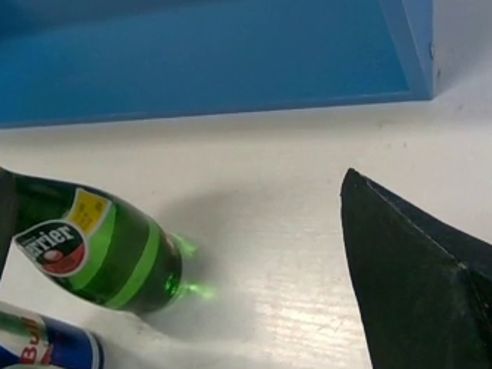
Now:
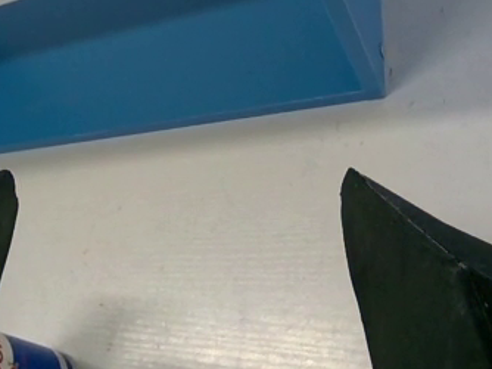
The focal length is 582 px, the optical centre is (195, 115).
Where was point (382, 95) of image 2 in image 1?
[429, 97]
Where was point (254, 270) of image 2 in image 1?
[288, 267]
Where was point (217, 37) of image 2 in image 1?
[259, 24]
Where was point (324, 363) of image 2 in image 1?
[356, 366]
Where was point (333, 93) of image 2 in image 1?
[379, 92]
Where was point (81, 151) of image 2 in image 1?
[115, 131]
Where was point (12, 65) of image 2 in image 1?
[47, 37]
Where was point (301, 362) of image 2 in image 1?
[332, 362]
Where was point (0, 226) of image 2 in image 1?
on the gripper
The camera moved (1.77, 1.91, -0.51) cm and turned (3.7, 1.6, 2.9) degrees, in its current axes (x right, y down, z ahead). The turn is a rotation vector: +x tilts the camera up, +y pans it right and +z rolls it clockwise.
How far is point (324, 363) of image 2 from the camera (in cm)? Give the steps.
Same point in image 1: (356, 366)
Lens distortion: small
Corrected for the turn = (356, 366) rotated by (-3.7, -1.6, -2.9) degrees = (357, 401)
Parallax in y = 401 - 363 = 38 px
Pixels from centre = 401 - 115 = 286 px
Depth = (focal length · move down - pixels from centre · move ahead) / parallax = (582 · 1.91 - 286 · (-0.51)) / 38 = (1111.62 - (-145.86)) / 38 = 1257.48 / 38 = 33.1 cm
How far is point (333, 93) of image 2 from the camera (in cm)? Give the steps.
Same point in image 1: (379, 92)
Lens distortion: small
Corrected for the turn = (379, 92) rotated by (-3.7, -1.6, -2.9) degrees = (361, 121)
Parallax in x = 361 - 333 = 28 px
Pixels from centre = 361 - 195 = 166 px
Depth = (focal length · move right - pixels from centre · move ahead) / parallax = (582 · 1.77 - 166 · (-0.51)) / 28 = (1030.14 - (-84.66)) / 28 = 1114.8 / 28 = 39.8 cm
